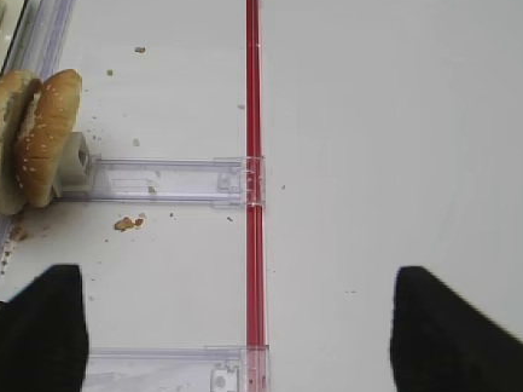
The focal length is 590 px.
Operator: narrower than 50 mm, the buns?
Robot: yes
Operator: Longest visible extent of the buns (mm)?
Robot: 79 mm
